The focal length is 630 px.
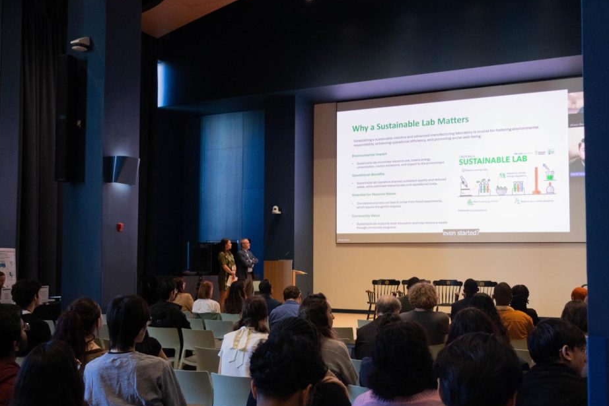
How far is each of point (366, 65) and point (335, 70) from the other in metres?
0.58

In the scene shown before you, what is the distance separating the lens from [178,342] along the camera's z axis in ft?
16.5

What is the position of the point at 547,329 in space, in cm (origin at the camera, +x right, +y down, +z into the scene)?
(94, 49, 243)

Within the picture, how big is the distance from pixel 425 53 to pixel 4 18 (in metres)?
6.66

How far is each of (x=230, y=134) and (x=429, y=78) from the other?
4826mm

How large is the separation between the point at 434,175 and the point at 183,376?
326 inches

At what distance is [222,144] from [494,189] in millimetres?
5962

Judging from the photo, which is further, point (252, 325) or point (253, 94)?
point (253, 94)

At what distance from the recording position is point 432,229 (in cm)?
1109

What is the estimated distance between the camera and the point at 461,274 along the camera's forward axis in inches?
433

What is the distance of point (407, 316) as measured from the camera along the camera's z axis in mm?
4631

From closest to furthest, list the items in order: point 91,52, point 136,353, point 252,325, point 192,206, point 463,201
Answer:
point 136,353, point 252,325, point 91,52, point 463,201, point 192,206

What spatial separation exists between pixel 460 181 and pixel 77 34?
21.1 ft

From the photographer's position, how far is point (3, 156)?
9540 mm

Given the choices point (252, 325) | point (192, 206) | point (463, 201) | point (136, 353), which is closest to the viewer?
point (136, 353)

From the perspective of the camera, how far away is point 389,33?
10714 mm

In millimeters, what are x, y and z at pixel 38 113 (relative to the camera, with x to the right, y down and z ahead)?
(-4715, -1579, 11219)

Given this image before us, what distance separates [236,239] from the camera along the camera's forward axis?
43.6 feet

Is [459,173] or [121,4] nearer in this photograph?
[121,4]

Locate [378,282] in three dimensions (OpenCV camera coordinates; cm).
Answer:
(130, 141, 1107)

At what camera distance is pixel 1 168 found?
9.52 meters

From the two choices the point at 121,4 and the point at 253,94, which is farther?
the point at 253,94

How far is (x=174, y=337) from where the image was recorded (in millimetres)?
5018
